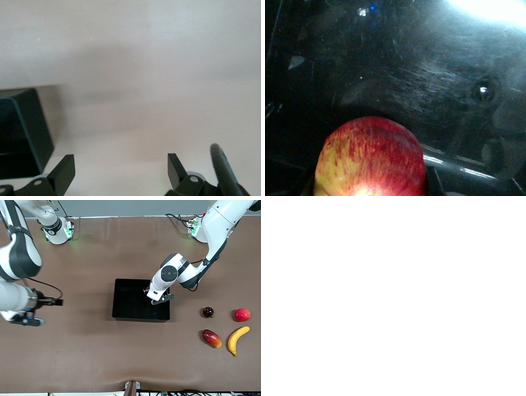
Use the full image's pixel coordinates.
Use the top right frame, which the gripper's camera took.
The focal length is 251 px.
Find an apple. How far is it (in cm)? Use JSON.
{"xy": [370, 180], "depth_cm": 12.8}
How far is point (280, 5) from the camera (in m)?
0.153
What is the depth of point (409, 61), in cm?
16.9
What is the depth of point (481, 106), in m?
0.183
